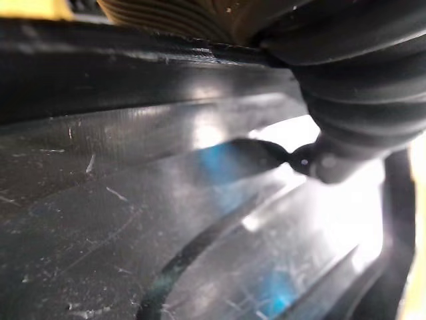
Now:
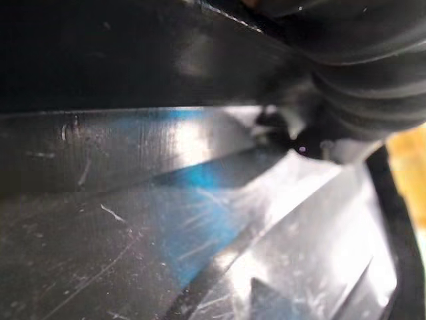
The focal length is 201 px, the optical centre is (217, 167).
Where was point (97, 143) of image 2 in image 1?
moved
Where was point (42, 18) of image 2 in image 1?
on the gripper
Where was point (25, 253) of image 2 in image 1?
on the gripper
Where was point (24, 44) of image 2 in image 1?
on the gripper
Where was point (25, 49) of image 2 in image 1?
on the gripper
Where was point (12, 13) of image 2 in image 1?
on the gripper
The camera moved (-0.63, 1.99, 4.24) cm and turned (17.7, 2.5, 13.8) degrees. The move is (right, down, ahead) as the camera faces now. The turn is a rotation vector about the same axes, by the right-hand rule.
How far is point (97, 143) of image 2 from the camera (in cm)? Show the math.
In image 1: it moved, so can't triangulate
Estimated depth ≈ 6.4 cm
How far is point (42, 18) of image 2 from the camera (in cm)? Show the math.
In image 1: it moves with the camera, so can't triangulate
Estimated depth ≈ 3.8 cm
